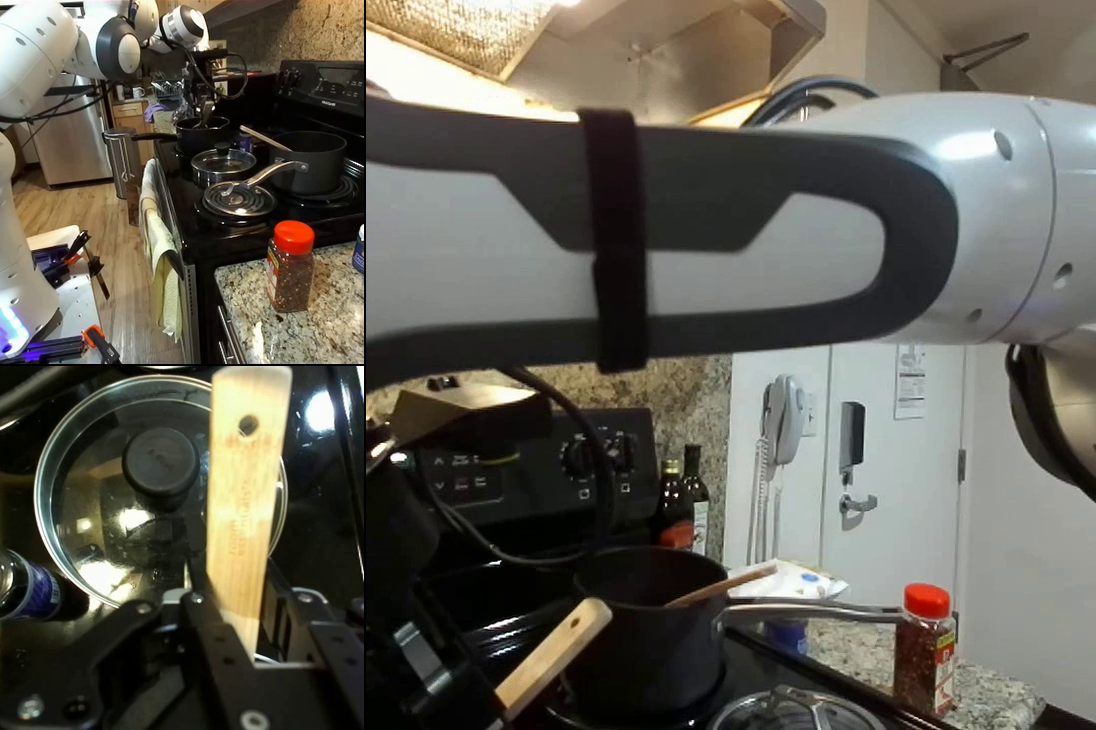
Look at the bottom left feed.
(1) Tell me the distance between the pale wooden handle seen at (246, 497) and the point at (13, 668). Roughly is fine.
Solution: ~10 inches
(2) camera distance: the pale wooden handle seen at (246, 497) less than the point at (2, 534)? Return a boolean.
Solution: True
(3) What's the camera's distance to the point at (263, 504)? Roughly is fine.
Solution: ~5 inches
